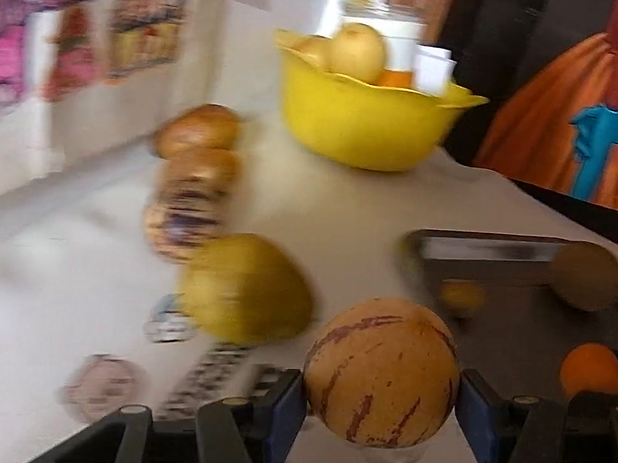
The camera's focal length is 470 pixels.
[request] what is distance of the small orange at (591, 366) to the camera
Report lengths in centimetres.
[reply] 19.6 centimetres or so.
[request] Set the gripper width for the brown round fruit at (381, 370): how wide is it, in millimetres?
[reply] Around 47 millimetres, I'd say.
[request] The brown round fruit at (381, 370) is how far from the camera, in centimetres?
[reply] The brown round fruit at (381, 370) sits about 13.1 centimetres away.
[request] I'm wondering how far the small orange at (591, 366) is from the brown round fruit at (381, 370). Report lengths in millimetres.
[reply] I get 117 millimetres.
